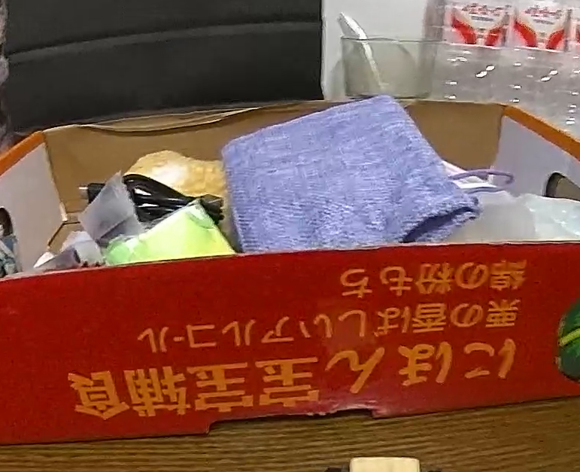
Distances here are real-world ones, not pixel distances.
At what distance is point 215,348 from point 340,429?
0.183 feet

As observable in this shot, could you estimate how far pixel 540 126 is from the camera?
32.1 centimetres

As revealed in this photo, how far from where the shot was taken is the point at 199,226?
0.227 metres

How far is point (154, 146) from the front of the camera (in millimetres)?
367

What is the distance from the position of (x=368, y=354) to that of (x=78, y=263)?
4.95 inches

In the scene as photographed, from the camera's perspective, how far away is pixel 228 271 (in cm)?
15.9

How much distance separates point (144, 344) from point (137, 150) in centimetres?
22.7

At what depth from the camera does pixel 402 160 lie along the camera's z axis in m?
0.241

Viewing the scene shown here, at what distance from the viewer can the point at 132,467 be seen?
0.178 metres

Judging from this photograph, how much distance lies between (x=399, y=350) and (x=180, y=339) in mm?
70

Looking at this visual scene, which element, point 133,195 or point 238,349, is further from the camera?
point 133,195

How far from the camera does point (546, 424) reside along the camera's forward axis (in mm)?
182

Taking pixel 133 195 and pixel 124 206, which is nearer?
pixel 124 206

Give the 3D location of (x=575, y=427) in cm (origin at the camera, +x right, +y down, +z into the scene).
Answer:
(10.5, 6.8, 17.9)

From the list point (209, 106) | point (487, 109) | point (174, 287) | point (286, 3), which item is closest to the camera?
point (174, 287)

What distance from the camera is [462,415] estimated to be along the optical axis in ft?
0.625

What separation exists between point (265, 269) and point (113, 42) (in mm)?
328

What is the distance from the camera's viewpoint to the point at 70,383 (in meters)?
0.173

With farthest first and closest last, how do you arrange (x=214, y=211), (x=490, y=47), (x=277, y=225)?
(x=490, y=47), (x=214, y=211), (x=277, y=225)

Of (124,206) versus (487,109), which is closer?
(124,206)

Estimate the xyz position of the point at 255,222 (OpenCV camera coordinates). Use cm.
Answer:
(-1.5, -0.6, 24.4)

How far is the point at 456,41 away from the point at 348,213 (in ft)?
1.071

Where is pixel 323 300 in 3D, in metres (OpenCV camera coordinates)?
(0.010, 0.019, 0.166)
